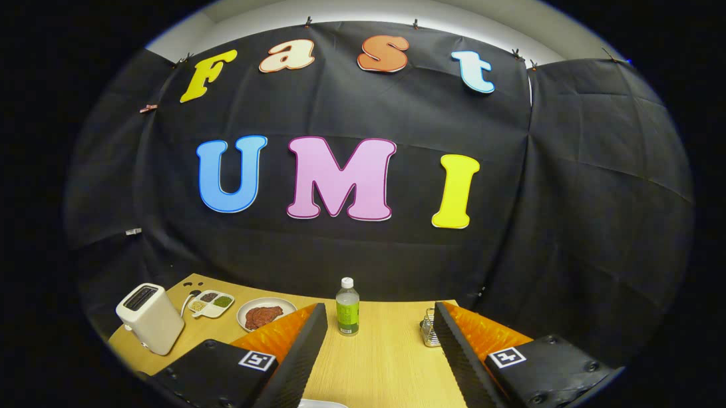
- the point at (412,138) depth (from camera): 718 millimeters.
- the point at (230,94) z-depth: 652 millimeters.
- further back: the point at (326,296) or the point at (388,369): The point at (326,296).
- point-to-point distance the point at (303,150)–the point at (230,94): 466 millimeters.
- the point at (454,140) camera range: 722 millimeters.
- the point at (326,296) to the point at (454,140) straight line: 848 millimeters.
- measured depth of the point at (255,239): 748 millimeters.
